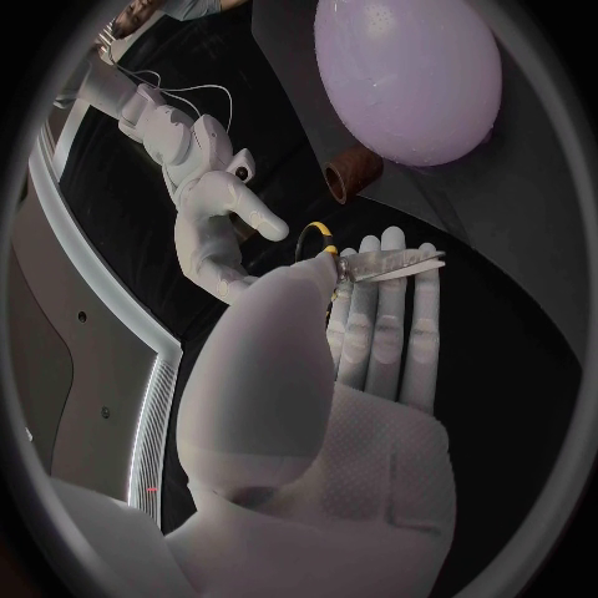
**Question:** Which sits closer to the camera, the spot at (171, 364) or the spot at (375, 127), in this frame?
**Answer:** the spot at (375, 127)

**Question:** am i right that the spot at (430, 197) is further from camera than the spot at (247, 115)
**Answer:** no

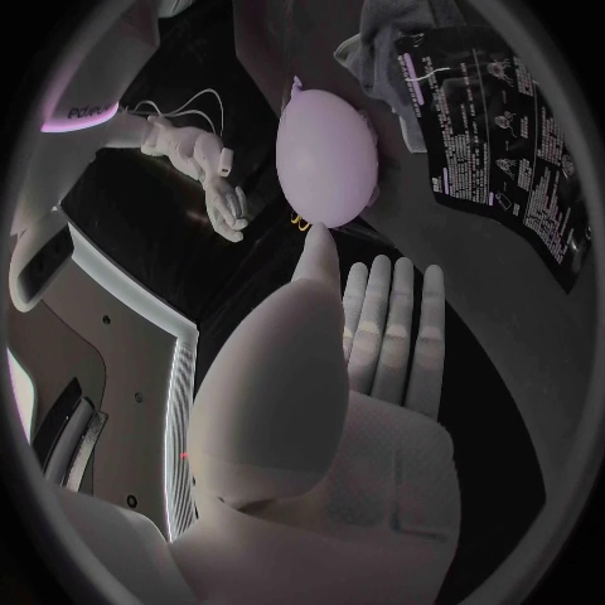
**Question:** Which sits closer to the camera, the spot at (294, 188) or the spot at (260, 237), in this frame?
**Answer:** the spot at (294, 188)

**Question:** am i right that the spot at (276, 266) is further from camera than the spot at (221, 295)
**Answer:** no

